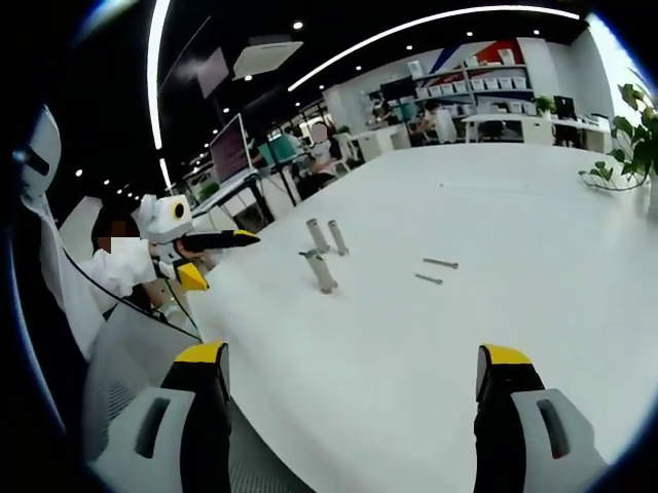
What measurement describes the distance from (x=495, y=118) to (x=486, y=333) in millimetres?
3364

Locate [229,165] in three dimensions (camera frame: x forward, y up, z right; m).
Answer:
(0.789, 0.367, -0.477)

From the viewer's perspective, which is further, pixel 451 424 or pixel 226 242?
pixel 226 242

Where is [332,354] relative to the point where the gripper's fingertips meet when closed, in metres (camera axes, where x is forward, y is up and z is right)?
(0.090, -0.047, -0.015)

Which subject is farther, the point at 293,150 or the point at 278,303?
the point at 293,150

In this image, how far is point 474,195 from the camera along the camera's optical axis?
39.2 cm

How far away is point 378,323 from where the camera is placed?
232 mm

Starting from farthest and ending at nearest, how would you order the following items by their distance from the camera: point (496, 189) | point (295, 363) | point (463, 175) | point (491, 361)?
point (463, 175), point (496, 189), point (295, 363), point (491, 361)

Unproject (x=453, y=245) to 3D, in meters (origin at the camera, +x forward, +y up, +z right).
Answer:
(0.291, 0.010, 0.162)

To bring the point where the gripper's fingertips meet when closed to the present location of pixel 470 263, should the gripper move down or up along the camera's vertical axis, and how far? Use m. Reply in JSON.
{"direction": "up", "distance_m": 0.048}

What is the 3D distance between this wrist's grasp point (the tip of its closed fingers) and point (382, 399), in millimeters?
78

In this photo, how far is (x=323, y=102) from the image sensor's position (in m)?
4.919

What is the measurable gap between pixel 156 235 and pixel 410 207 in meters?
0.467

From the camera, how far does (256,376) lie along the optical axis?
8.51 inches

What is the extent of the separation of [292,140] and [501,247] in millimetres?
2010

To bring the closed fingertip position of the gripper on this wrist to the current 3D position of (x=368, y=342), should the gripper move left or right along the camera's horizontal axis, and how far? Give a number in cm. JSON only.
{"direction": "right", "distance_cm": 2.3}

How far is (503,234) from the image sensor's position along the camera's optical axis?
26.6cm

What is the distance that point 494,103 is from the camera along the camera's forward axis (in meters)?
2.977

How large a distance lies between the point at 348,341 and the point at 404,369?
0.072m

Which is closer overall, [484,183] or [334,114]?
[484,183]

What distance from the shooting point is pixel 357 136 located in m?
3.468

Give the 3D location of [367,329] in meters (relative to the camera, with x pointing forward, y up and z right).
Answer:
(0.229, -0.084, 0.027)

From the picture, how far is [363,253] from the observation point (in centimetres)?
36.0

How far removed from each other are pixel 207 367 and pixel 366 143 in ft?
12.255

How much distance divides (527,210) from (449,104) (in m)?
5.230

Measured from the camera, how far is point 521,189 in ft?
1.135

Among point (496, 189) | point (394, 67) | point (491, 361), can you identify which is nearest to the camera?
point (491, 361)
